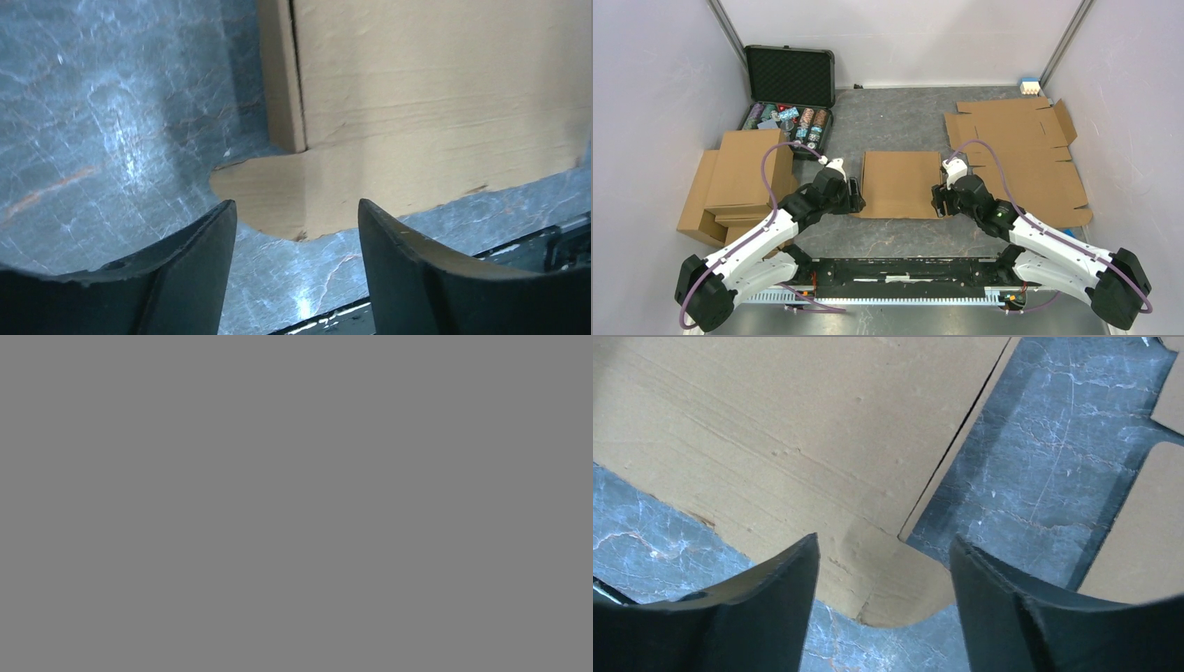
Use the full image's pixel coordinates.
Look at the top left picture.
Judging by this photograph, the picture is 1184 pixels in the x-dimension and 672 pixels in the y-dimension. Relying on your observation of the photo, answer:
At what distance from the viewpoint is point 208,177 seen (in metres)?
0.209

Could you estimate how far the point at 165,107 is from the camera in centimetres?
19.0

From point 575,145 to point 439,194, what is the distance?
143mm

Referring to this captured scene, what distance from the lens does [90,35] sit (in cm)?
16.9

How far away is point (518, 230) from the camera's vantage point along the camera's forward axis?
347mm

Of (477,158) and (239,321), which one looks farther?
(239,321)

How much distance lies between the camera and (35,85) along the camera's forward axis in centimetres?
16.5

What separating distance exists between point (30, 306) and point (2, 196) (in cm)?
18.6

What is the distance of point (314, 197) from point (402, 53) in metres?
0.095

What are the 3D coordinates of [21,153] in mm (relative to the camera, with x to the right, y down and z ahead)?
(-159, -8, 169)

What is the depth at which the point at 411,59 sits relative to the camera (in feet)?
0.569

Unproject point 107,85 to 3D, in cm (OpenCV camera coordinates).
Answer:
(-11.4, -4.9, 17.7)

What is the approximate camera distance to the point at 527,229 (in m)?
0.353

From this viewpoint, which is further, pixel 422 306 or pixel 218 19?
pixel 218 19

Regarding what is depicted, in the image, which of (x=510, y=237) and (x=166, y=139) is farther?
(x=510, y=237)

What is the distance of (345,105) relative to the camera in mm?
165

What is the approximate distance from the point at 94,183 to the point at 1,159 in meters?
0.046
